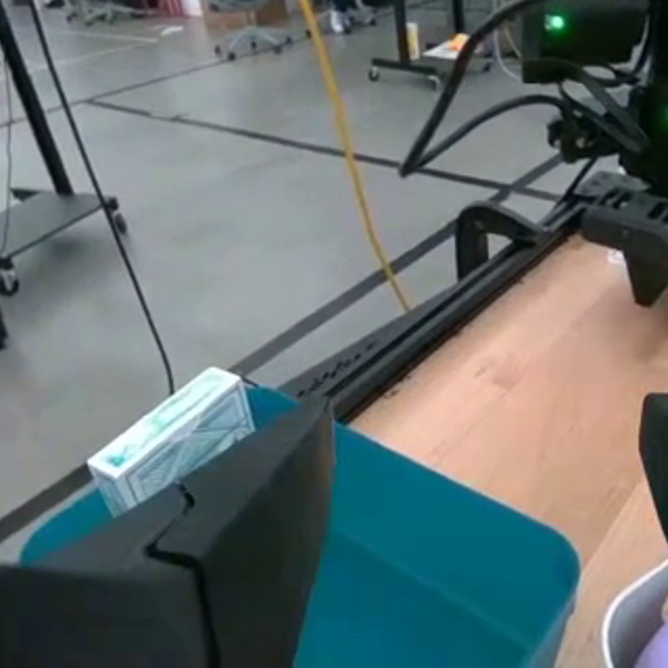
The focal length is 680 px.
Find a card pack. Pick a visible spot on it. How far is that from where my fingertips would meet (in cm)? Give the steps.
Where the fingertips would meet: at (483, 417), depth ≈ 11.0 cm
Card pack: at (176, 437), depth ≈ 26.9 cm
Forward = object depth - fingertip depth = 26.9 - 11.0 = 15.9 cm
Right of the fingertips ≈ -10.8 cm
Down from the fingertips ≈ 3.6 cm
Total distance = √(forward² + right² + down²) = √(15.9² + (-10.8)² + 3.6²) = 19.6 cm
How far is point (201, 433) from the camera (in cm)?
28.0
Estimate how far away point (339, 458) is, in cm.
30.8
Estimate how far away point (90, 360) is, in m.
2.00
